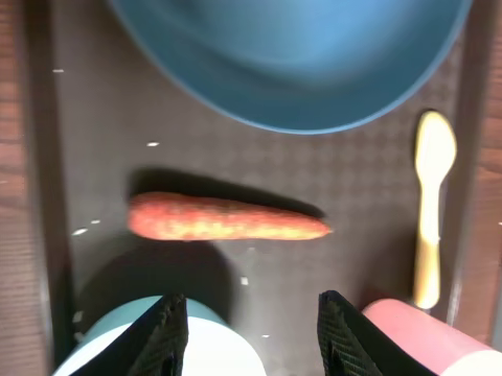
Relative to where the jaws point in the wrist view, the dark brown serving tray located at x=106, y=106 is 3.1 cm up.
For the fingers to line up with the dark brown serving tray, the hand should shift 7.9 cm left.
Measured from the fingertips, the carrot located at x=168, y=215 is 10.0 cm away.
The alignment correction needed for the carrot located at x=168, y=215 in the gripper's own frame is 4.3 cm left and 2.2 cm down.
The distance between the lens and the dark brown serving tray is 18.8 cm.
